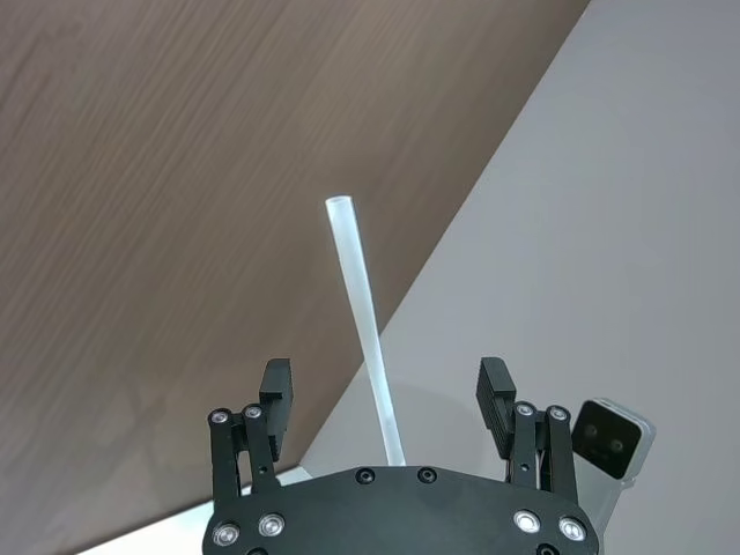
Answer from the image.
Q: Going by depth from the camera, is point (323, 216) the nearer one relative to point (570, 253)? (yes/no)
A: yes
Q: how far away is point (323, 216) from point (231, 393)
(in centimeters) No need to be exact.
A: 22 centimeters
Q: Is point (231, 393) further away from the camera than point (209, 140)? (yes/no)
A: yes
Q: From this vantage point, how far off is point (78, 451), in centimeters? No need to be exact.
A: 35 centimeters
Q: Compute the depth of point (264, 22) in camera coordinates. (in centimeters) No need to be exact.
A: 29 centimeters
